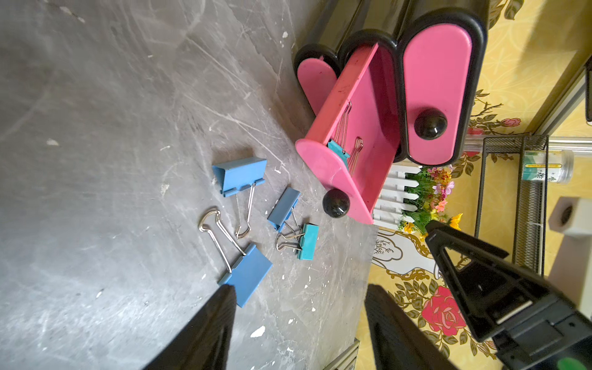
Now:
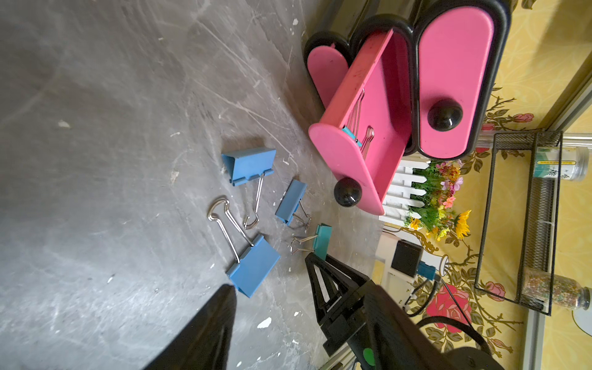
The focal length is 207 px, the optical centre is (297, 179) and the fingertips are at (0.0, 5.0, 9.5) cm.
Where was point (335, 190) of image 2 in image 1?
[324, 201]
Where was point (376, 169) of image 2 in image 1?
[365, 178]
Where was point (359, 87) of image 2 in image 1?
[344, 103]
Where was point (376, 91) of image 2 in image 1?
[363, 101]
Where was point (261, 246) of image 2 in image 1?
[254, 255]
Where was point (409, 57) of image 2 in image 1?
[395, 70]
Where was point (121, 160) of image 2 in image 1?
[111, 175]
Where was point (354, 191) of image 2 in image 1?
[342, 202]
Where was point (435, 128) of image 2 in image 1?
[422, 136]
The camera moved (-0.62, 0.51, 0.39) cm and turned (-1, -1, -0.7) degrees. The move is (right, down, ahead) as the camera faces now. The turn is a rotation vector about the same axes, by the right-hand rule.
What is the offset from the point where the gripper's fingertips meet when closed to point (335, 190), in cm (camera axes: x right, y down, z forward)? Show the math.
Match in image 1: (324, 201)
Lens distortion: small
With the camera's turn undone = (324, 201) rotated by (1, 1, 0.7) degrees = (327, 198)
Disparity in x = 327 - 335 = -8 px, too small to triangulate
Depth by eye ~ 22.6 cm
Right of the camera = (x - centre x) * depth / focal length = (335 - 297) * 22.6 / 207 = 4.1 cm
Down from the camera = (y - centre y) * depth / focal length = (190 - 179) * 22.6 / 207 = 1.2 cm
From the fingertips = (right, down, depth) - fingertips = (4.1, 1.2, 22.6) - (0.0, 5.0, 9.5) = (4.1, -3.8, 13.1) cm
If I closed now, would that point be between the fingertips? no
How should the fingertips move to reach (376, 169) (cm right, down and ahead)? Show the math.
Match in image 1: (365, 178)
Lens distortion: small
With the camera's turn undone = (365, 178) rotated by (1, 1, 0.7) degrees = (369, 175)
Disparity in x = 369 - 376 = -7 px, too small to triangulate
Depth by eye ~ 30.8 cm
Right of the camera = (x - centre x) * depth / focal length = (376 - 297) * 30.8 / 207 = 11.8 cm
Down from the camera = (y - centre y) * depth / focal length = (169 - 179) * 30.8 / 207 = -1.5 cm
From the fingertips = (right, down, depth) - fingertips = (11.8, -1.5, 30.8) - (0.0, 5.0, 9.5) = (11.8, -6.5, 21.3) cm
If I closed now, would that point be between the fingertips? no
